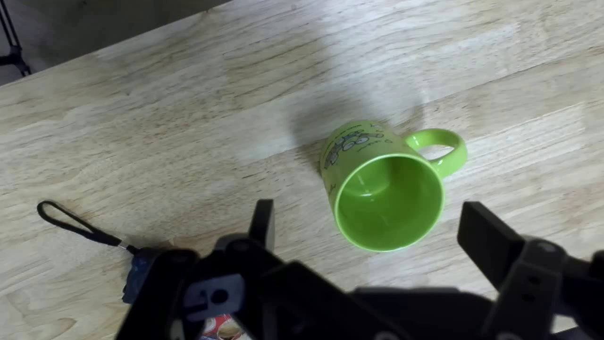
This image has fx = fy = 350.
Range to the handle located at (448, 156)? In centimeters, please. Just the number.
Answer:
27.0
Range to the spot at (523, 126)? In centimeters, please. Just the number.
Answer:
34.8
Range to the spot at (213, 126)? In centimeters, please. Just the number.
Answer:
32.4
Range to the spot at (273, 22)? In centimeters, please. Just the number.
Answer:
29.3
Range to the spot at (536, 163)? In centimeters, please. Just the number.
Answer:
36.6
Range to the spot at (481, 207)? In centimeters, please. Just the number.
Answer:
14.8
